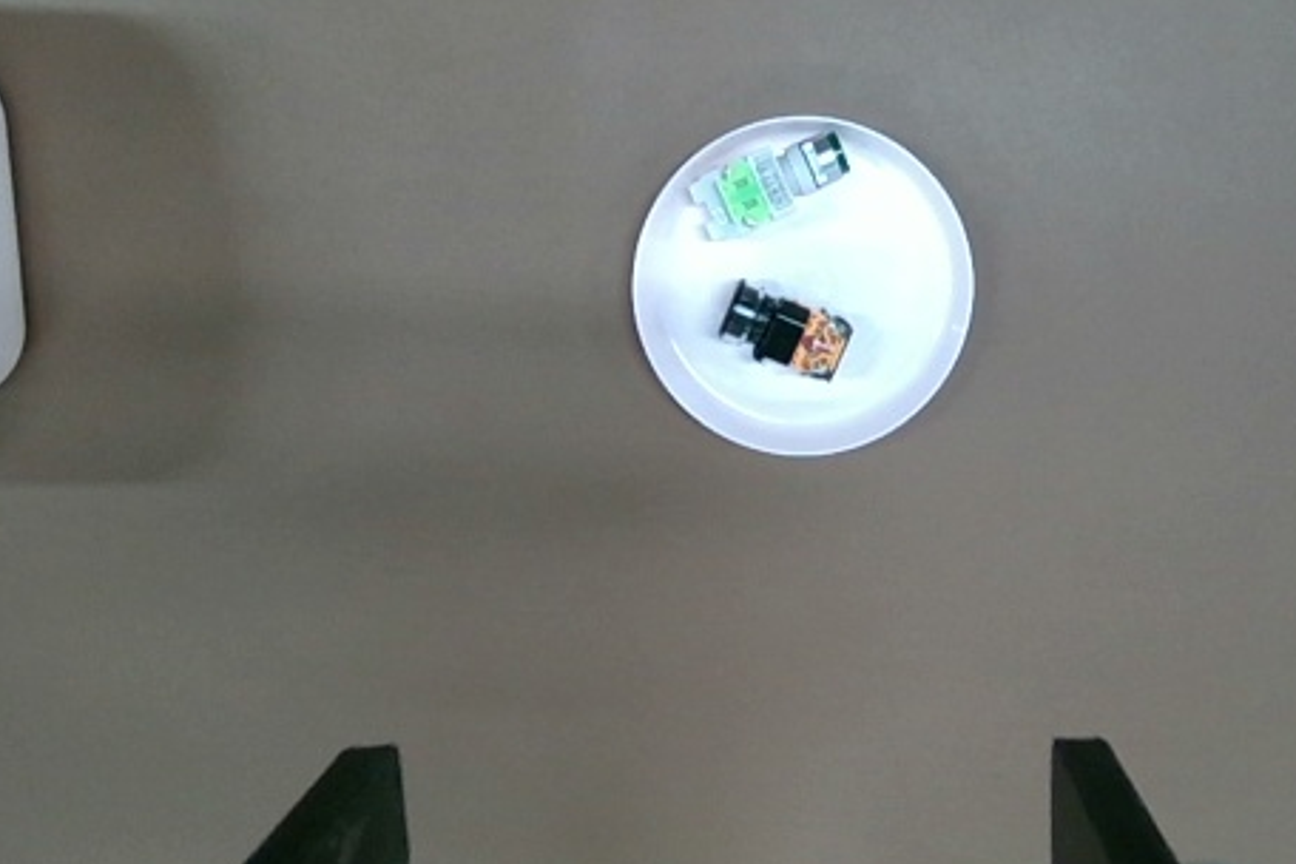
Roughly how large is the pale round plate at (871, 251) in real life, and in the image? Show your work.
Actual size ≈ 18.5 cm
Opposite edges: (632, 285), (973, 285)
Size in the image = 973 − 632 = 341 px
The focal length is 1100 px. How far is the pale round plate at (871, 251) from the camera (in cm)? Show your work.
Distance = focal length × actual size ÷ size in the image = 1100 × 18.5 ÷ 341 = 59.7 cm
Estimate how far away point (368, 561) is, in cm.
63.0
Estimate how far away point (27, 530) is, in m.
0.62
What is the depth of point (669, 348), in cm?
60.6
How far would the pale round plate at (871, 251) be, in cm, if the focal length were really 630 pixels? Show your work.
Distance = focal length × actual size ÷ size in the image = 630 × 18.5 ÷ 341 = 34.2 cm
